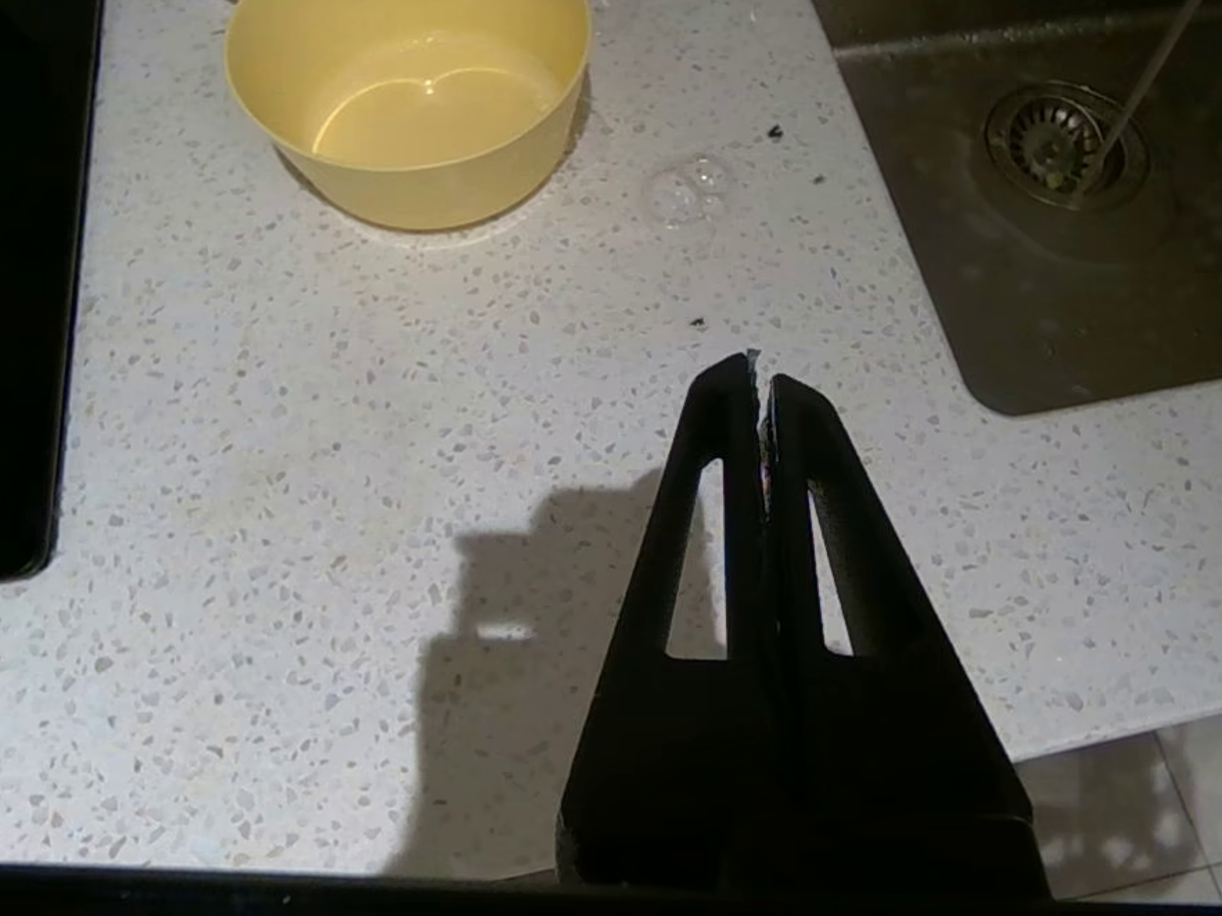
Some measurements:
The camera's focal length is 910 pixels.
To fit around the drain strainer at (1046,128), the fingers should spread 11.6 cm.
The scene depth at the drain strainer at (1046,128) is 65.3 cm.
From the viewpoint of this photo, the yellow bowl at (406,38) is 36.5 cm away.
